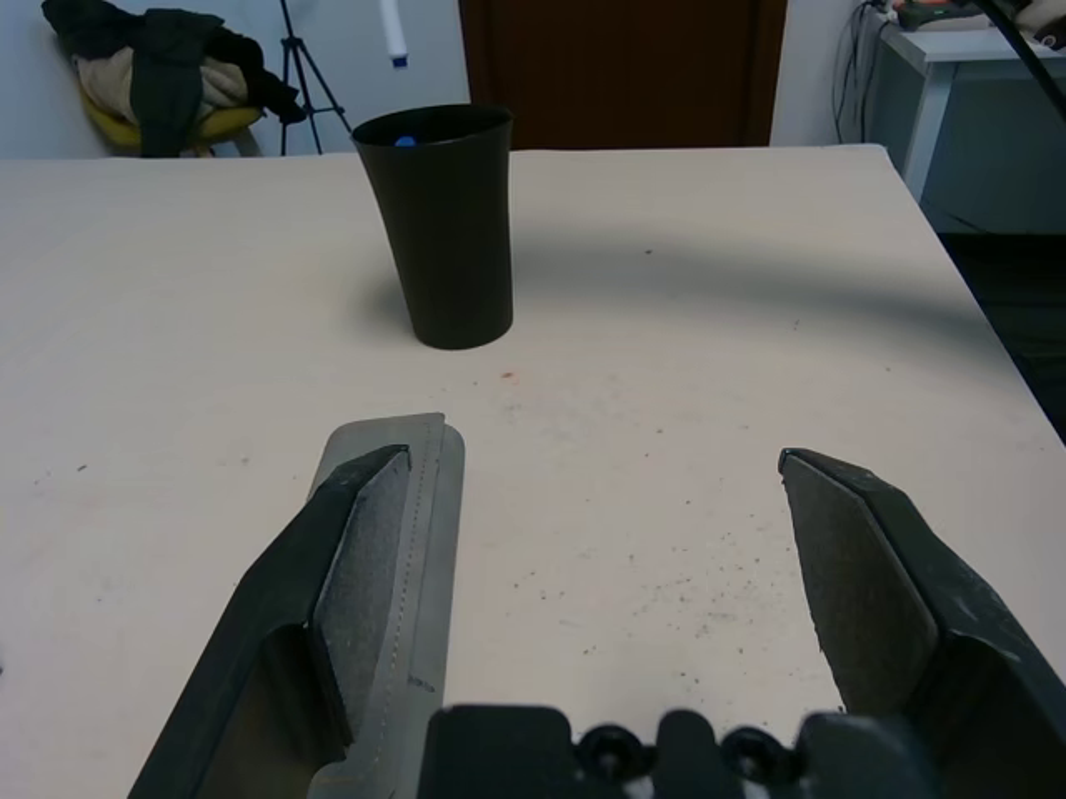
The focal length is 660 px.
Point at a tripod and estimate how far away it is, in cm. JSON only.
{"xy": [293, 45], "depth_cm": 205.4}
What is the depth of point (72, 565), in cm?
26.1
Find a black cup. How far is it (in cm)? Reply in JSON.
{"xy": [435, 162], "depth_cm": 29.8}
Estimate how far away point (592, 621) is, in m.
0.218
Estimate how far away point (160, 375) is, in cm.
37.7
